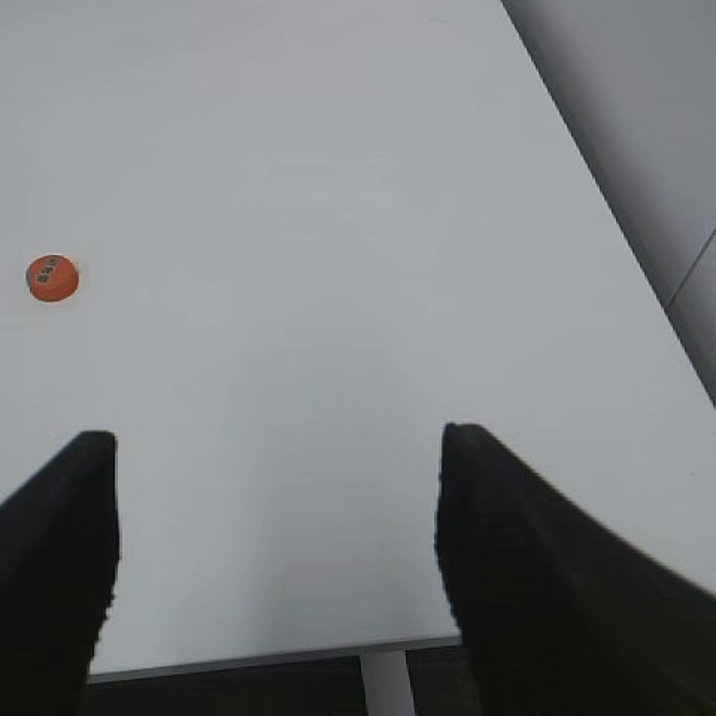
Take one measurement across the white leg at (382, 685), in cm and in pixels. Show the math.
Real span ≈ 2.4 cm
Opposite edges: (363, 688), (409, 682)
Span in the image = √((409 - 363)² + (688 - 682)²) = 46 px
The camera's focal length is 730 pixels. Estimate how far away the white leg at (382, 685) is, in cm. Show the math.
Depth = focal length · real span / span in the image = 730 · 2.4 / 46 = 38.1 cm
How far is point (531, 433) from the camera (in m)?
0.406
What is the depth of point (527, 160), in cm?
54.5
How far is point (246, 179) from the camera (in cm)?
53.3
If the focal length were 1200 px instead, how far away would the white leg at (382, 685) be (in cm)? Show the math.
Depth = focal length · real span / span in the image = 1200 · 2.4 / 46 = 62.6 cm
